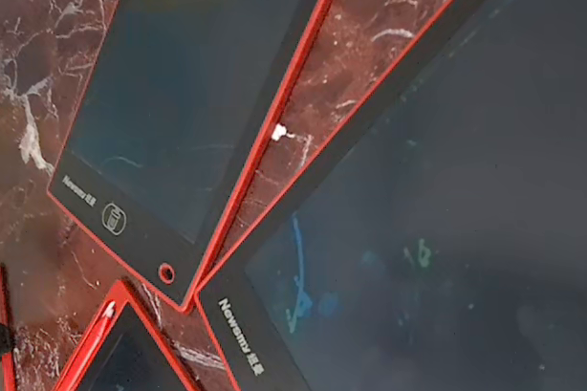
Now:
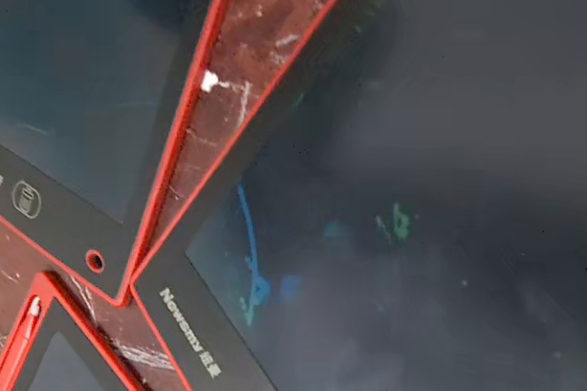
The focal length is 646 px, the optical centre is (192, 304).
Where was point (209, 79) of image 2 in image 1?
[279, 131]
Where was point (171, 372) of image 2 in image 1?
[221, 371]
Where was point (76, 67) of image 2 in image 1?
[170, 113]
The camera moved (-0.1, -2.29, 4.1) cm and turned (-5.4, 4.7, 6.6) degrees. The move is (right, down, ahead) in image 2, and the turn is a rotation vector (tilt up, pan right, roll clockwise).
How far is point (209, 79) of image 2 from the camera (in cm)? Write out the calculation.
In image 1: (279, 131)
Lens distortion: small, but non-square pixels can throw off triangulation
Depth ~ 22.3 cm
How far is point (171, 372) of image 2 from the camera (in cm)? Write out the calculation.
In image 1: (221, 371)
Lens distortion: small
With the camera's turn undone = (221, 371) rotated by (5.4, -4.7, -6.6) degrees = (172, 309)
Disparity in y = 309 - 372 = -63 px
Pixels from centre = 309 - 304 = 5 px
Depth = (focal length * move down - pixels from centre * move ahead) / disparity = (646 * (-2.29) - 5 * 4.1) / (-63) = (-1479.34 - 20.5) / (-63) = -1499.84 / (-63) = 23.8 cm
